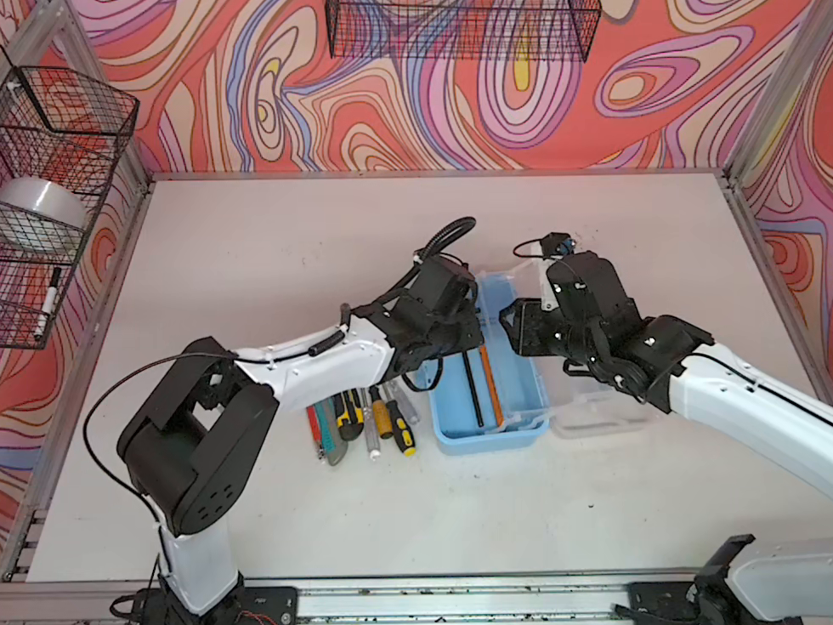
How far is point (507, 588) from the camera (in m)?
0.781
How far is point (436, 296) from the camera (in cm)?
70.3
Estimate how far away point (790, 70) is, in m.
1.081
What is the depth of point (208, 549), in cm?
57.7
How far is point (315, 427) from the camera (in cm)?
90.0
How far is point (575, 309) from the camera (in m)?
0.642
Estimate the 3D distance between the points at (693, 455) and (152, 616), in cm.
73.6
